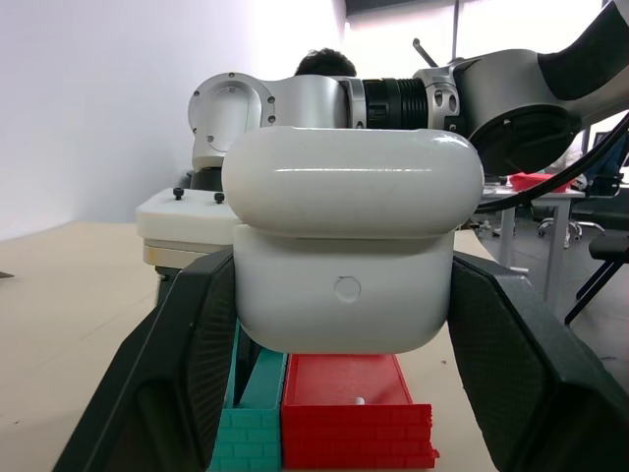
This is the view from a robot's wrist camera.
Query: How far is the case at x=343, y=256 to point x=191, y=286, in centimeters?
Result: 3.2 cm
Query: Give me the depth of point x=216, y=304.
Options: 14.8 cm | 7.6 cm | 3.9 cm
Result: 7.6 cm
Query: camera to the case at x=343, y=256 distance pls
Options: 2.1 cm | 5.3 cm | 8.4 cm | 3.3 cm
Result: 8.4 cm
